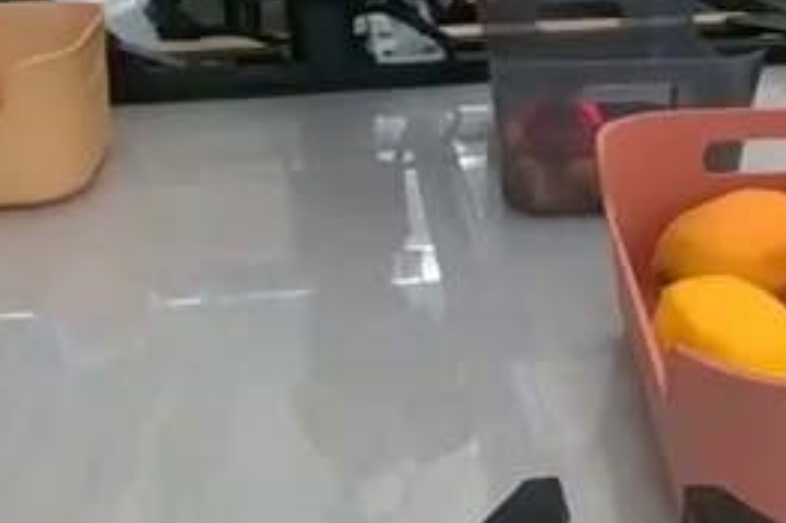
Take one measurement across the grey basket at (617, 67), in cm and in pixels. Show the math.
True size: about 13.3 cm
Edges: (495, 100), (755, 89)
Size in pixels = sqrt((755 - 495)^2 + (100 - 89)^2) = 260 px
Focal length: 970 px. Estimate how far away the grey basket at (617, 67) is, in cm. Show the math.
Depth = focal length * true size / size in pixels = 970 * 13.3 / 260 = 49.6 cm
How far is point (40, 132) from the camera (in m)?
0.487
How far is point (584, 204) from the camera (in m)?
0.506
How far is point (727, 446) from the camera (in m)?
0.254
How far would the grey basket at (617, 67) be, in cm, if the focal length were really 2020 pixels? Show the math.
Depth = focal length * true size / size in pixels = 2020 * 13.3 / 260 = 103.3 cm
